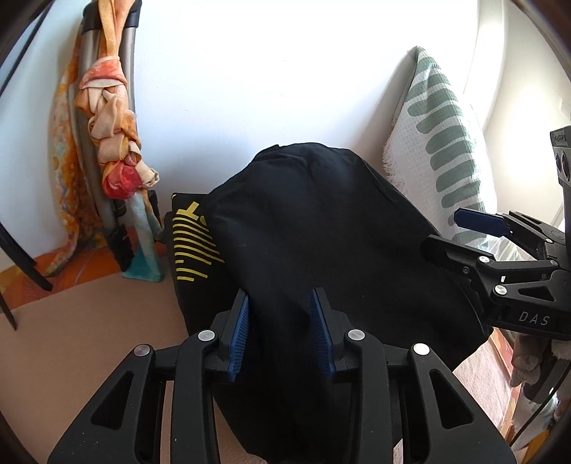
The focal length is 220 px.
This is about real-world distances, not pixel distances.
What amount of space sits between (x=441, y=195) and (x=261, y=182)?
0.430 m

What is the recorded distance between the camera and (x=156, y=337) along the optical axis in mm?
174

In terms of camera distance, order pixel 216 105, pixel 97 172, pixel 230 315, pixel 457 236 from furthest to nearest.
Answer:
pixel 457 236, pixel 216 105, pixel 97 172, pixel 230 315

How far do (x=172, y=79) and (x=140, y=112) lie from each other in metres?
0.053

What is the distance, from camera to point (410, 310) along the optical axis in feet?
0.432

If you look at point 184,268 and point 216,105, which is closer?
point 184,268

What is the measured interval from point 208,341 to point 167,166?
10.21 inches

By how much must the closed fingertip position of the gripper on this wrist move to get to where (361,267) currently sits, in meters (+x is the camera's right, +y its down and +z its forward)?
(0.060, -0.012, 0.025)

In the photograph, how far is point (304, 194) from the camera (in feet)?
0.603

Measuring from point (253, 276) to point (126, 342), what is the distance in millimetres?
162

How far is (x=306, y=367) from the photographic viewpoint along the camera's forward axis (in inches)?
3.97

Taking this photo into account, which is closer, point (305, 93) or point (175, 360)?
point (175, 360)

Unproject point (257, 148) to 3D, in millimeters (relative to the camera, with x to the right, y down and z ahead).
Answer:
(-35, -136, 320)

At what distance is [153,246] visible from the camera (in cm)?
20.1

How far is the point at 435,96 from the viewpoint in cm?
31.6

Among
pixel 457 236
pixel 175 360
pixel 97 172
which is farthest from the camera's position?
pixel 457 236

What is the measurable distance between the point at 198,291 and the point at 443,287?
0.628ft

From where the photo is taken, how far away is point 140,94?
0.172m

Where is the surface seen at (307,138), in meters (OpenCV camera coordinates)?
(0.047, -0.172, 0.356)

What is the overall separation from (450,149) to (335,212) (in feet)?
1.297

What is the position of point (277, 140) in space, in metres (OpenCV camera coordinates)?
(-0.006, -0.154, 0.328)

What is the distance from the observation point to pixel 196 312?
14.8cm

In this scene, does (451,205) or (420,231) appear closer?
(420,231)

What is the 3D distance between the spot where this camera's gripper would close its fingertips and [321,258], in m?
0.043

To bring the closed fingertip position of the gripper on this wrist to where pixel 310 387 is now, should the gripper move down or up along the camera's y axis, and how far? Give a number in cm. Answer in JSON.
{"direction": "down", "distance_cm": 4.5}

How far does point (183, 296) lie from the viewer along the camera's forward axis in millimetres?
156

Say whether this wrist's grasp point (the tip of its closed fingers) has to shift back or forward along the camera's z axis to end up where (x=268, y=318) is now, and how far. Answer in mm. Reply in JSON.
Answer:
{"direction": "back", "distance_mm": 19}
